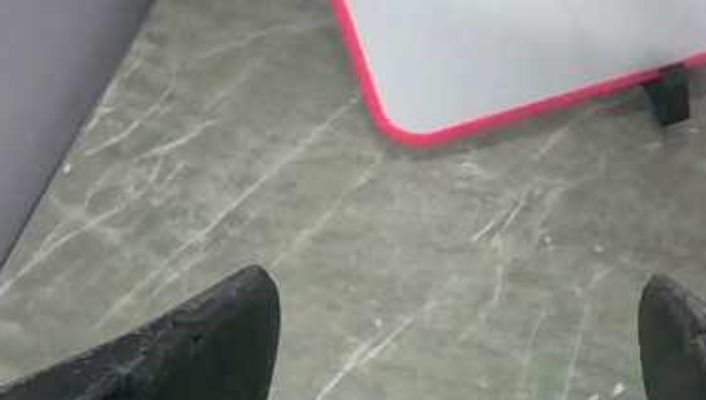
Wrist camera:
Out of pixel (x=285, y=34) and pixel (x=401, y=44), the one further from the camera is pixel (x=285, y=34).
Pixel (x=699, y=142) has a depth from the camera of forty-one centimetres.
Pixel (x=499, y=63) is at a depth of forty centimetres.
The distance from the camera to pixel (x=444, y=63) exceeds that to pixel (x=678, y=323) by twenty-nine centimetres.
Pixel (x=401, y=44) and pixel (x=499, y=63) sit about five centimetres from each other.
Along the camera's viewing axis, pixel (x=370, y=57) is forty centimetres out.
